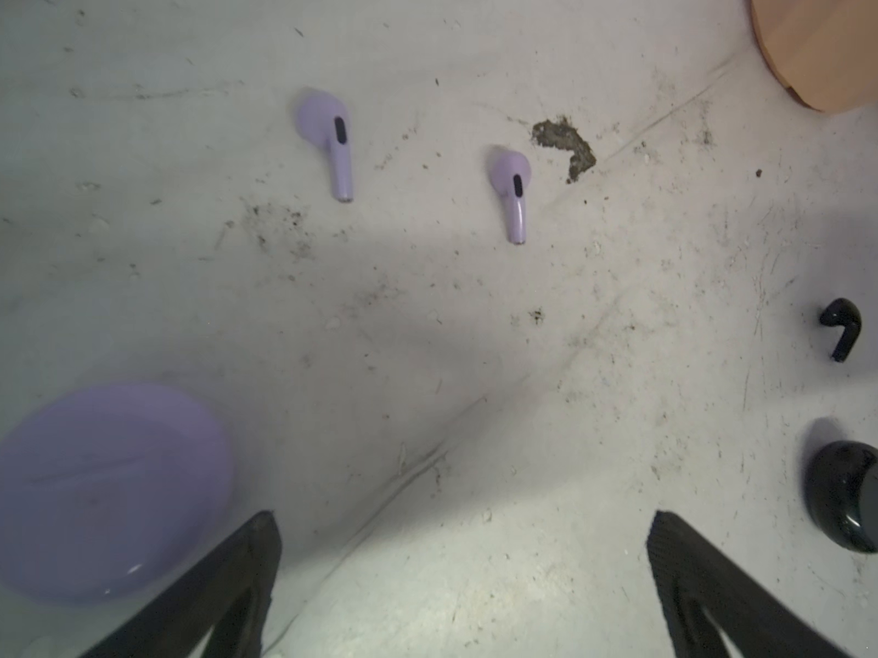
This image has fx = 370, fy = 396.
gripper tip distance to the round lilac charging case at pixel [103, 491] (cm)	8.6
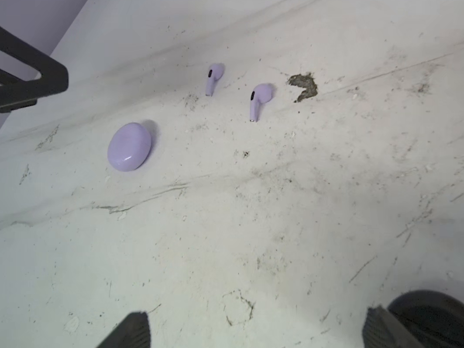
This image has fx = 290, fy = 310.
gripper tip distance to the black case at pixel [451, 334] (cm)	10.0
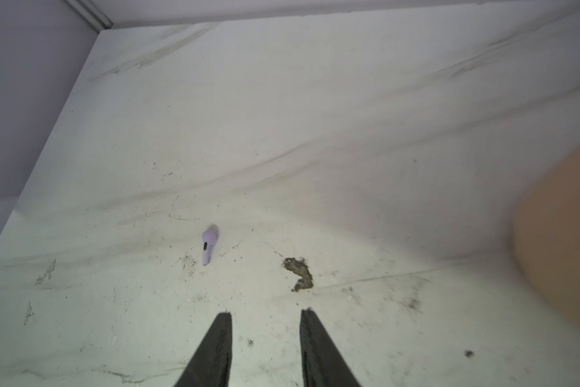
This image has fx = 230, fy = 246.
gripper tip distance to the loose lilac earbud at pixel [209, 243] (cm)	15.3
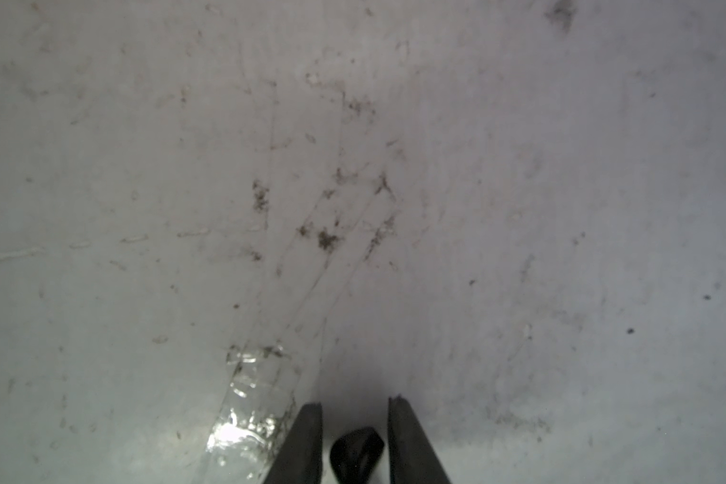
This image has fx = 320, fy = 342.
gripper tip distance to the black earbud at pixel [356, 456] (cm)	1.1
